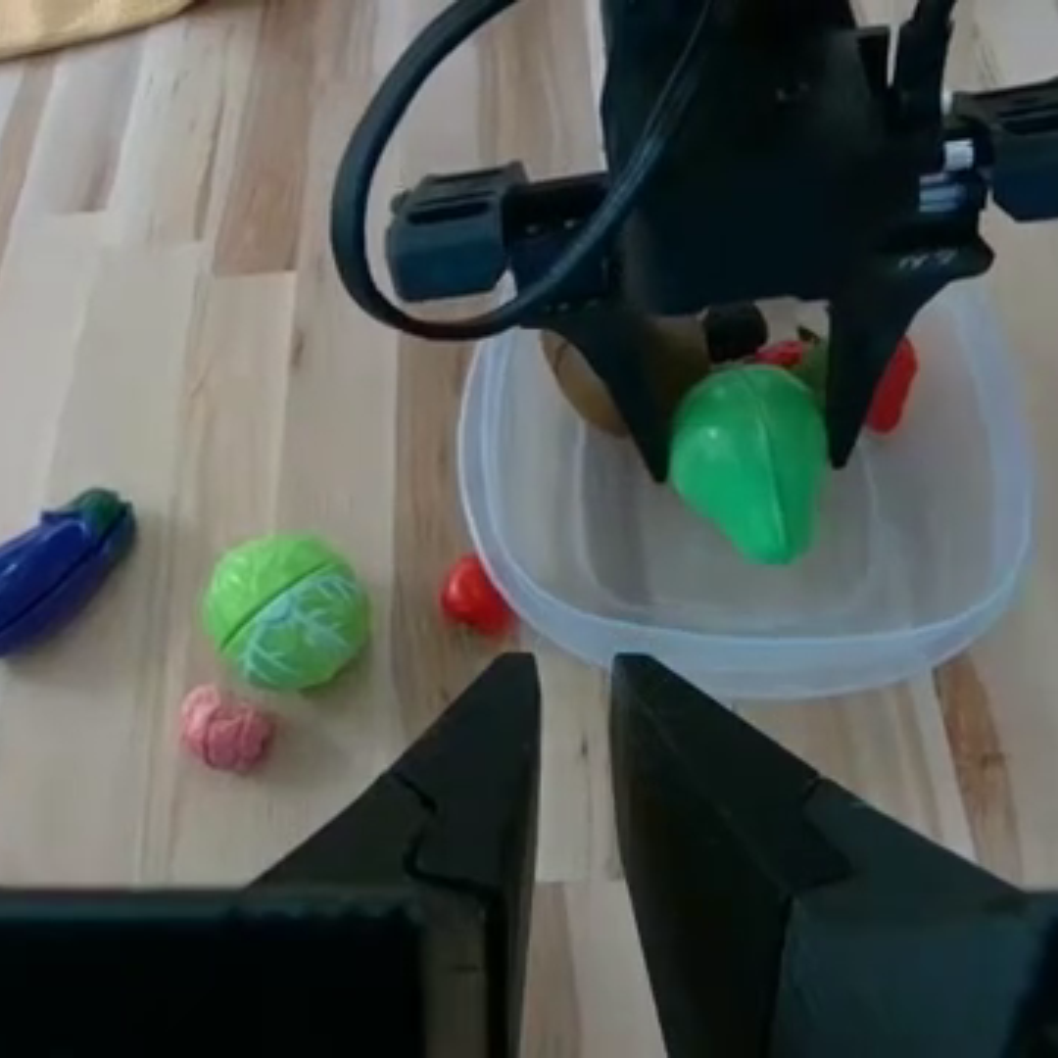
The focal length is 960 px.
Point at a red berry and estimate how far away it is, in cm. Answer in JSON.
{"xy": [474, 598], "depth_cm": 31.4}
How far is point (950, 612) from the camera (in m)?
0.310
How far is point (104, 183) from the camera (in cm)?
42.6
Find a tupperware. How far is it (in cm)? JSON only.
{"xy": [968, 592], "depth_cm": 31.3}
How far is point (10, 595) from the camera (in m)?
0.312
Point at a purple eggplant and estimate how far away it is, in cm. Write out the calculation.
Location: (30, 574)
Opposite edges: (13, 538), (67, 622)
Size in pixels = √((67 − 13)² + (622 − 538)²) = 100 px
True size ≈ 3.3 cm
Distance from the camera = focal length × true size / size in pixels = 960 × 3.3 / 100 = 31.7 cm
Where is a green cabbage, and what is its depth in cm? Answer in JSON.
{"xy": [283, 615], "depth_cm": 29.1}
